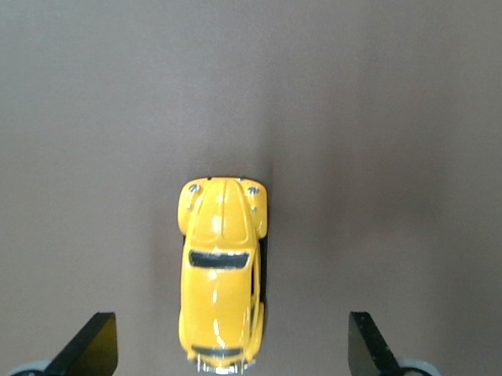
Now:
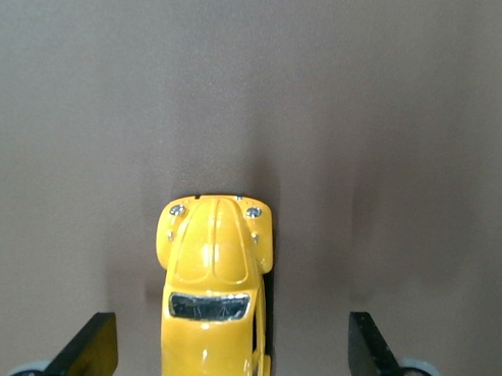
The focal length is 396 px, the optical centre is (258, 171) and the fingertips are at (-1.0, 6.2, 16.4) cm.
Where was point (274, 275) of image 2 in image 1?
[268, 241]
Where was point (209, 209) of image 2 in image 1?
[219, 188]
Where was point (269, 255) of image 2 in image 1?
[264, 223]
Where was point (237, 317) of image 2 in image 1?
[239, 267]
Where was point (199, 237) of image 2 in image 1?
[211, 209]
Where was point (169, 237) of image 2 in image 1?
[188, 209]
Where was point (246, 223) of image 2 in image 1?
[247, 199]
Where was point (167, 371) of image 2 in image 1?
[185, 310]
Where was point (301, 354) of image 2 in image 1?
[289, 303]
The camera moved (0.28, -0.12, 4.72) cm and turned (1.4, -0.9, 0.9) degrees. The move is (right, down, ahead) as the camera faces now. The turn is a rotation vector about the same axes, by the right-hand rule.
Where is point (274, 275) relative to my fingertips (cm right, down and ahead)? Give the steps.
Same point in image 1: (268, 241)
Lens distortion: small
Corrected for the turn = (268, 241) rotated by (-1.4, 0.9, -0.9) degrees = (275, 251)
Parallax in y = 251 - 275 = -24 px
Pixels from centre = 251 - 171 = 80 px
Depth = (focal length * move down - pixels from centre * move ahead) / parallax = (396 * (-0.12) - 80 * 4.72) / (-24) = (-47.52 - 377.6) / (-24) = -425.12 / (-24) = 17.7 cm
Right of the camera = (x - centre x) * depth / focal length = (274 - 258) * 17.7 / 396 = 0.7 cm
Down from the camera = (y - centre y) * depth / focal length = (275 - 171) * 17.7 / 396 = 4.6 cm
Offset = (right, down, depth) - fingertips = (0.7, 4.6, 17.7) - (-1.0, 6.2, 16.4) = (1.7, -1.6, 1.3) cm
Would closing now pinch that exact spot? no
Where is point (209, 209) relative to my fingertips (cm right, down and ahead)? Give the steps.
Same point in image 1: (219, 188)
Lens distortion: small
Corrected for the turn = (219, 188) rotated by (-1.4, 0.9, -0.9) degrees = (226, 198)
Parallax in x = 226 - 209 = 17 px
Pixels from centre = 226 - 258 = -32 px
Depth = (focal length * move right - pixels from centre * move ahead) / parallax = (396 * 0.28 - (-32) * 4.72) / 17 = (110.88 - (-151.04)) / 17 = 261.92 / 17 = 15.4 cm
Right of the camera = (x - centre x) * depth / focal length = (209 - 258) * 15.4 / 396 = -1.9 cm
Down from the camera = (y - centre y) * depth / focal length = (209 - 171) * 15.4 / 396 = 1.5 cm
Offset = (right, down, depth) - fingertips = (-1.9, 1.5, 15.4) - (-1.0, 6.2, 16.4) = (-0.9, -4.7, -1.0) cm
Would closing now pinch that exact spot? no
